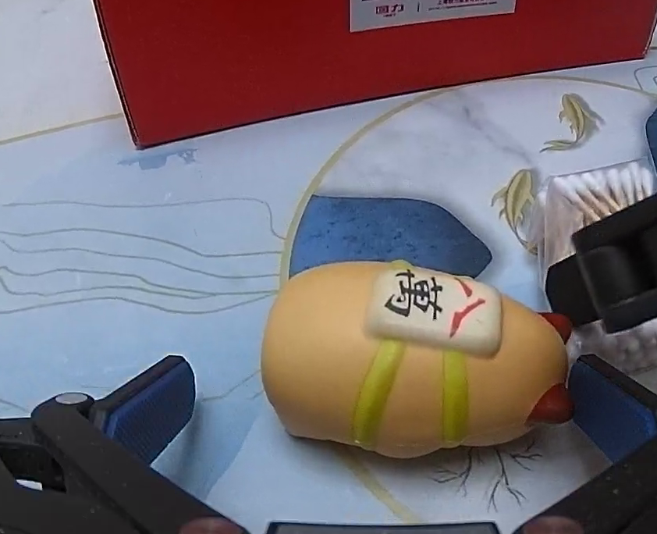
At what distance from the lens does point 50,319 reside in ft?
0.632

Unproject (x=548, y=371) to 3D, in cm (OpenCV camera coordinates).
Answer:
(5.1, 2.5, 12.9)

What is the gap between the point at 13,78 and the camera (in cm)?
31.3

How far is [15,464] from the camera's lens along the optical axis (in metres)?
0.085

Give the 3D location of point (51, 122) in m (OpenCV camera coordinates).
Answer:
(-0.147, -0.072, 0.275)

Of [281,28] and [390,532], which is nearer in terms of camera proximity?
[390,532]

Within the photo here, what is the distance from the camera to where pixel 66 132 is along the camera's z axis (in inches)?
10.55

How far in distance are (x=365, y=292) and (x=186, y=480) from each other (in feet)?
0.249

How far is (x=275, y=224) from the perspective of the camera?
217 millimetres

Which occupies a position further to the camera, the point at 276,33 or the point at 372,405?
the point at 276,33

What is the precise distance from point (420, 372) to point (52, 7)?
0.413m

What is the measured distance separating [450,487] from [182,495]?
0.096 metres

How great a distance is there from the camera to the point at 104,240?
8.54 inches

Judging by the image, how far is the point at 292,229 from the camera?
21.5 centimetres

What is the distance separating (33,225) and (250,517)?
0.509 feet

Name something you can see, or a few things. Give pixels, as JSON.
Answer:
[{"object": "swab bag", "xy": [608, 201]}]

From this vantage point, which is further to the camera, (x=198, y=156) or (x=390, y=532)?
(x=198, y=156)

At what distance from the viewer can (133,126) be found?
241mm
